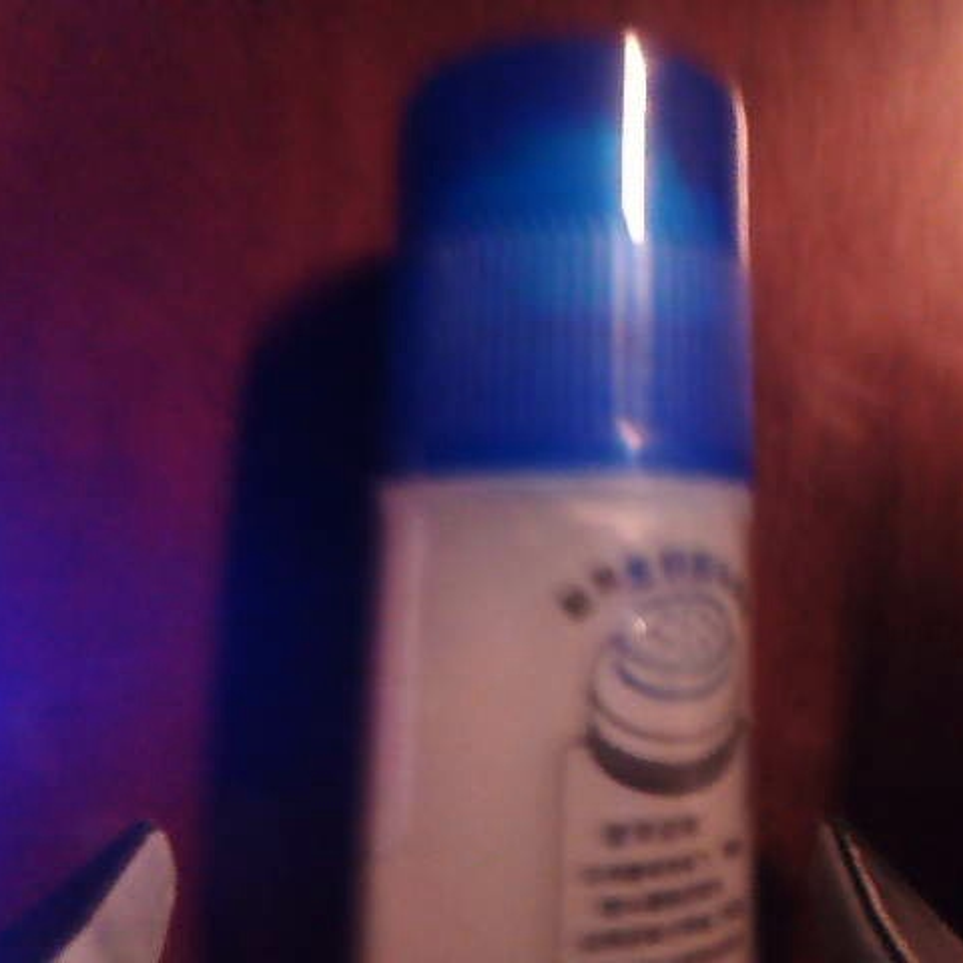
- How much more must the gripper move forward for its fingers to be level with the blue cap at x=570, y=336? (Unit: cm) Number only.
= 1.9
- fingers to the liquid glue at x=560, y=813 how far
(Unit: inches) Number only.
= 0.6
